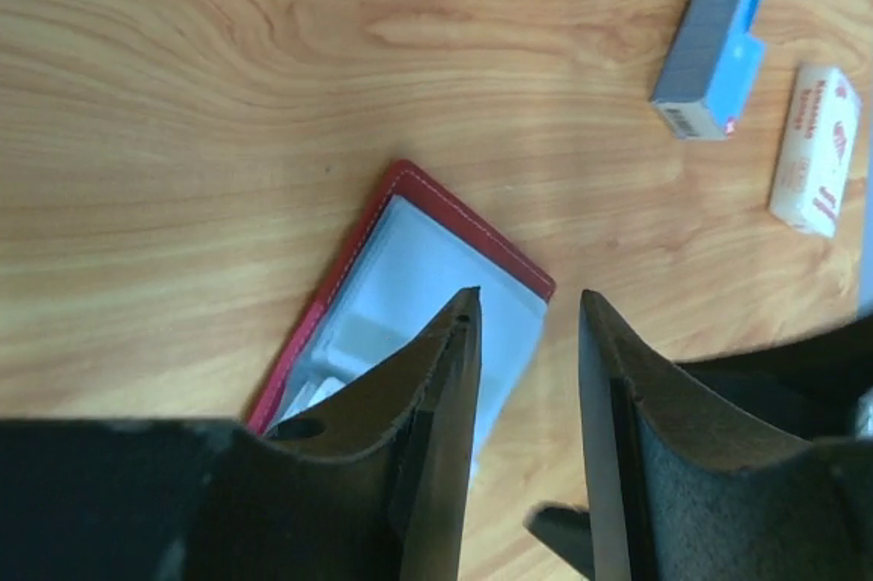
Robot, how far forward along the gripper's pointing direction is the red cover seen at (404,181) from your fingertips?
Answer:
approximately 3.1 in
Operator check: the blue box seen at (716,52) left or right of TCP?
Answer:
right
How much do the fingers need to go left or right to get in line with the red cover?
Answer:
1.8 in to the left
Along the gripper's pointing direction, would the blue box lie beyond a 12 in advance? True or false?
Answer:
false
